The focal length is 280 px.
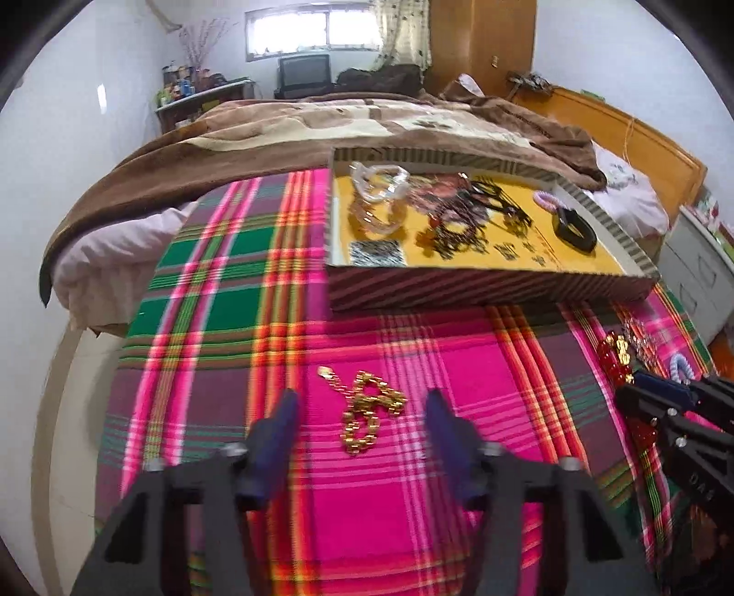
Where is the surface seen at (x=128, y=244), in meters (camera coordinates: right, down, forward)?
(-0.355, -0.116, 0.301)

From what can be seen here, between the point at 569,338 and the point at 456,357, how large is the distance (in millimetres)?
92

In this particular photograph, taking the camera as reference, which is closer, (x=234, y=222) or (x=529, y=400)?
(x=529, y=400)

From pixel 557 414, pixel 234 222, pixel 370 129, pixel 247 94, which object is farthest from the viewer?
pixel 247 94

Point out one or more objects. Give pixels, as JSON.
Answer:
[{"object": "gold chain", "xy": [367, 408]}]

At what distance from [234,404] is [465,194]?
10.48 inches

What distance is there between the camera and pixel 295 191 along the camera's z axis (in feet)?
0.912

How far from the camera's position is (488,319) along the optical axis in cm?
16.7

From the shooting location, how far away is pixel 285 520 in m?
0.094

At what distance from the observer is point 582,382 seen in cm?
13.5

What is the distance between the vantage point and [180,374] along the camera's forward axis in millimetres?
137

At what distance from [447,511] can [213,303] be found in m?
0.184

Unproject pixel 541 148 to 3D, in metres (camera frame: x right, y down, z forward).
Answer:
(0.686, -0.667, 0.775)

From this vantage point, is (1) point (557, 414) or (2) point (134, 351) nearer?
(1) point (557, 414)

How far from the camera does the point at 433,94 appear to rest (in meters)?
1.705

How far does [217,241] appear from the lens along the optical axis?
0.220m

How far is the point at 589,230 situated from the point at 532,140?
102.6 centimetres

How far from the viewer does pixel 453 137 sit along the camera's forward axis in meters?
0.650
